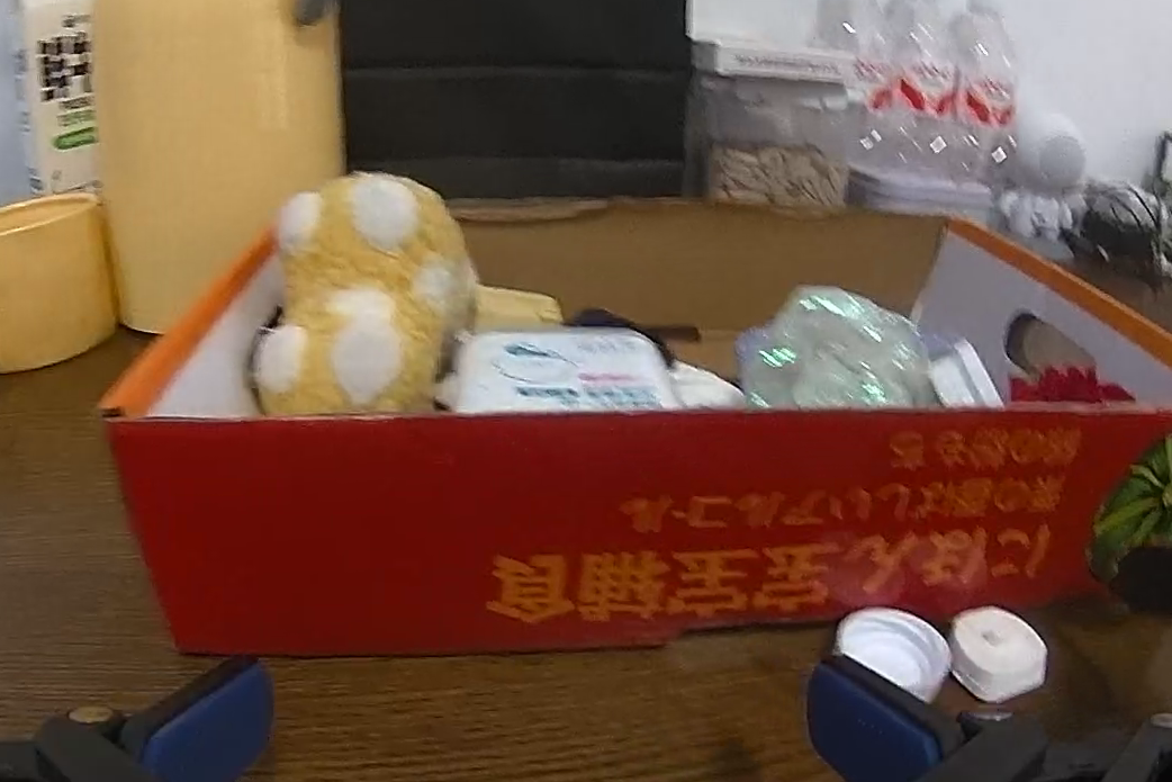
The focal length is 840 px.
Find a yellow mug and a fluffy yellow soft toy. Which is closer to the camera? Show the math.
Yellow mug: at (25, 270), depth ≈ 36.2 cm
Fluffy yellow soft toy: at (380, 280), depth ≈ 25.4 cm
Compare the depths: 25.4 < 36.2
Closer: fluffy yellow soft toy
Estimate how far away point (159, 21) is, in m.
0.339
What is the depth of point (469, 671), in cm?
20.7
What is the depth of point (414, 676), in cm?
20.5
